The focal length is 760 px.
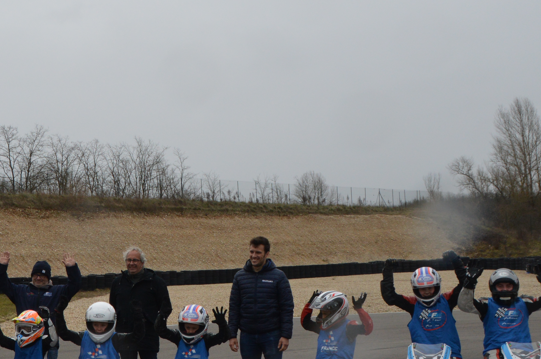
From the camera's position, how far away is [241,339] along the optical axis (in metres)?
8.94

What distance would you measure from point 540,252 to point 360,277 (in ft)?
75.5

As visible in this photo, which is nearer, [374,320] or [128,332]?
[128,332]

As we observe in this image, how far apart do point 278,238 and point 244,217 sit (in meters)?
3.45

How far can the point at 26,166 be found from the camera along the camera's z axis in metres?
62.6

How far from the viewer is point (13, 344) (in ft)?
25.5

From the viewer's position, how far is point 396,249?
65725mm

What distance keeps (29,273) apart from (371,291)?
18.3 m

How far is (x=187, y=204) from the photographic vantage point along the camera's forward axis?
6176 centimetres

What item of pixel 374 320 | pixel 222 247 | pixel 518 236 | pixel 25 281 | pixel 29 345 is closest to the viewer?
pixel 29 345

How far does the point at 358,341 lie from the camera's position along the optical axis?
63.0 ft

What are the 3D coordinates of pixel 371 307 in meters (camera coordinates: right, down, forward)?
(3.88, 5.06, 31.10)

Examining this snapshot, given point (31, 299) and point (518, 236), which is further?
point (518, 236)

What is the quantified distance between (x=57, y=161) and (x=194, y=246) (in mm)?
16213

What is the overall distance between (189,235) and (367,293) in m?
24.8

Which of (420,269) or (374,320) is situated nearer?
(420,269)

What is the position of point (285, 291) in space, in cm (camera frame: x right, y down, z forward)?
(15, 127, 868)

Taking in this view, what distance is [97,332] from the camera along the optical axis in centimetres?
759

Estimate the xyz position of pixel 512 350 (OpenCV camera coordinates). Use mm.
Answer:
(2300, 1667, 7896)

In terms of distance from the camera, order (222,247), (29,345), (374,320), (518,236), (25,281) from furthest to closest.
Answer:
(518,236) > (222,247) > (25,281) > (374,320) > (29,345)

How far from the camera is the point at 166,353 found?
54.3 ft

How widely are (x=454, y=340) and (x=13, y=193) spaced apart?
164ft

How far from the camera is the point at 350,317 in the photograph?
27.4ft
